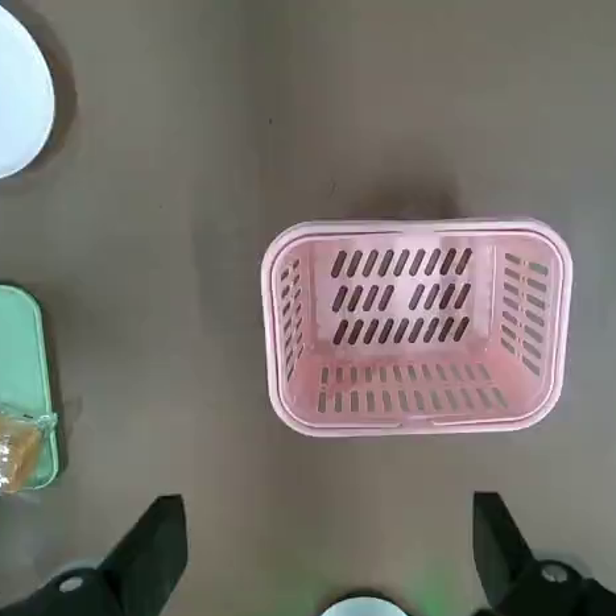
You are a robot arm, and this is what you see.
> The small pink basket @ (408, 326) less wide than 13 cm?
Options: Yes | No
No
